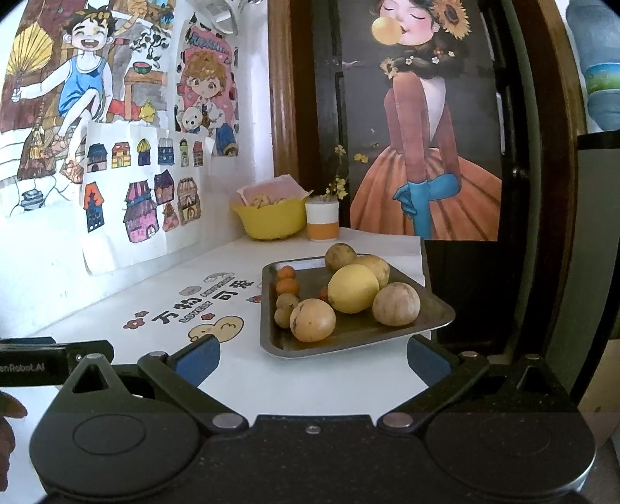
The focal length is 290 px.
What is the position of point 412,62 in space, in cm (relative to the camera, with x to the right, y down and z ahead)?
(36.4, -74.2, 81.7)

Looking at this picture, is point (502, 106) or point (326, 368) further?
point (502, 106)

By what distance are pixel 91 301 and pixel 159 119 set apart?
0.37 meters

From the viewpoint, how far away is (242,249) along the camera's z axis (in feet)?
2.21

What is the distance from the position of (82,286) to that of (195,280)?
20.6cm

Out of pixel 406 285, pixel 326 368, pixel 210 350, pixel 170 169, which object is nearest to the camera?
pixel 210 350

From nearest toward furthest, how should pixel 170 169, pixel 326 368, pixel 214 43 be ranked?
1. pixel 326 368
2. pixel 170 169
3. pixel 214 43

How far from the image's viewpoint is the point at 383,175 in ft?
3.20

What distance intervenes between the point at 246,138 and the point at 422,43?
755 millimetres

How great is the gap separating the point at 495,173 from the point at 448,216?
0.855 ft

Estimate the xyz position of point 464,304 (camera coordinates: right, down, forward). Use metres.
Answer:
(0.626, 0.158, 1.070)

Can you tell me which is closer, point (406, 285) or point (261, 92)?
point (406, 285)

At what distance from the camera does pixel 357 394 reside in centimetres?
21.2

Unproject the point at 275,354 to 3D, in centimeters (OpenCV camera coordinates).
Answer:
(-3.2, 7.8, 24.7)

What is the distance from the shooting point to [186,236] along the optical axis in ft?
1.92

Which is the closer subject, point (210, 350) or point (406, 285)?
point (210, 350)

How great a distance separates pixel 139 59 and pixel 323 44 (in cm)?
74.0

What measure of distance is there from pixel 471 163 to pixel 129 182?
1.05 meters

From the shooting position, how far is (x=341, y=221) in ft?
3.48

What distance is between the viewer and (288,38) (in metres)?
0.69

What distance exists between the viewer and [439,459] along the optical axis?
0.134 ft

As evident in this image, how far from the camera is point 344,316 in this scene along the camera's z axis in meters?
0.33

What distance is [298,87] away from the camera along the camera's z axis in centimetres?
77.4
